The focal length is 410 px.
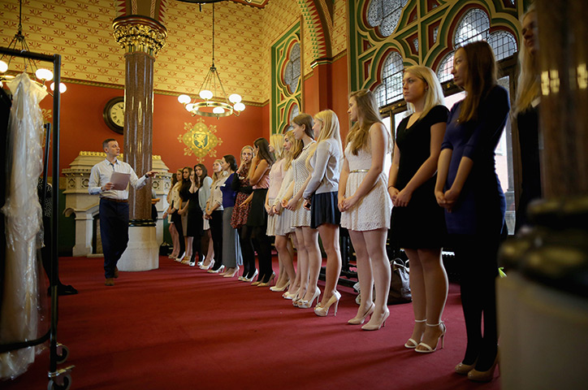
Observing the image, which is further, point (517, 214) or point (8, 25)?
point (8, 25)

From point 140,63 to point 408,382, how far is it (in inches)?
231

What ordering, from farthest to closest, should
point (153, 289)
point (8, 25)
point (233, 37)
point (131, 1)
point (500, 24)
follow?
point (233, 37) > point (8, 25) > point (131, 1) > point (500, 24) > point (153, 289)

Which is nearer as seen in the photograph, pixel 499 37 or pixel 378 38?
pixel 499 37

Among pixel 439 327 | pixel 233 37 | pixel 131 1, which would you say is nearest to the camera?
pixel 439 327

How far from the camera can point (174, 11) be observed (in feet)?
32.7

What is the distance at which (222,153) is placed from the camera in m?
10.3

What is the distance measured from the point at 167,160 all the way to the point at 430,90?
8.44m

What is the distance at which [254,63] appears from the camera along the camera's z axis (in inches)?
429

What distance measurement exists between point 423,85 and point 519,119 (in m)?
0.61

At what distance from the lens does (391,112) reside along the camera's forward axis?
642cm

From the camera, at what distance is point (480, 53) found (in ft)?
5.29

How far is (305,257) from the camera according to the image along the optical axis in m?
3.24

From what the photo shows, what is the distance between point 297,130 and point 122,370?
2.00m

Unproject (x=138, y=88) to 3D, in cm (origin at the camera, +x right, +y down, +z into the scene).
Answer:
(-226, -154, 598)

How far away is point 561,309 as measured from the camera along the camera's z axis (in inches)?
11.3

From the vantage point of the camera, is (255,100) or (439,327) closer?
(439,327)

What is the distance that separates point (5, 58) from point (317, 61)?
21.4 feet

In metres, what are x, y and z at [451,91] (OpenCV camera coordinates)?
(2.03, -1.34, 5.32)

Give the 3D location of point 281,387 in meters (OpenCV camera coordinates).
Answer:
(-0.05, 0.71, 1.52)

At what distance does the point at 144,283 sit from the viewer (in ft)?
14.4

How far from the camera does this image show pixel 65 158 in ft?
28.5

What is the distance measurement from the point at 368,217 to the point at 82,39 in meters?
9.25
